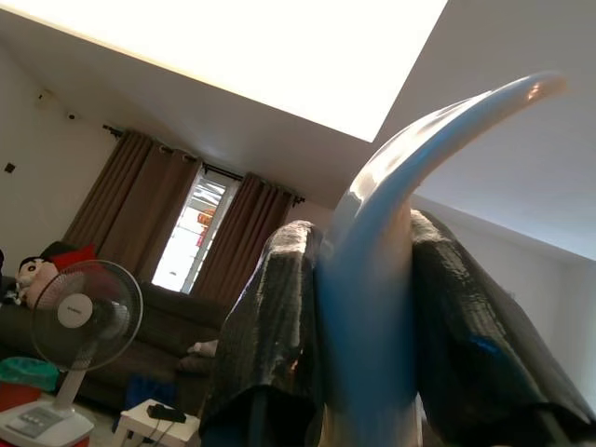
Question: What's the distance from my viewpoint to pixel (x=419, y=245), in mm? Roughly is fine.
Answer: about 71 millimetres

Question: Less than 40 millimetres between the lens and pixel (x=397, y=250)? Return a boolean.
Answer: false

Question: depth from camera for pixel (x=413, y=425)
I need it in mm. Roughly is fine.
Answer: about 72 millimetres

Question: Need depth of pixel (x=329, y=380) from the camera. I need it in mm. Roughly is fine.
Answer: about 73 millimetres

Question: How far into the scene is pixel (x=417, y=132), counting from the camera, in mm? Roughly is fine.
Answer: about 68 millimetres

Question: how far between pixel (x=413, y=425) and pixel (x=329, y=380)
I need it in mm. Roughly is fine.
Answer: about 18 millimetres

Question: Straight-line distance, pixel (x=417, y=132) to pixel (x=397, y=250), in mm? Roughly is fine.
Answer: about 22 millimetres

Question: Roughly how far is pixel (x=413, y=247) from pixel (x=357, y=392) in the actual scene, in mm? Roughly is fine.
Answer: about 30 millimetres

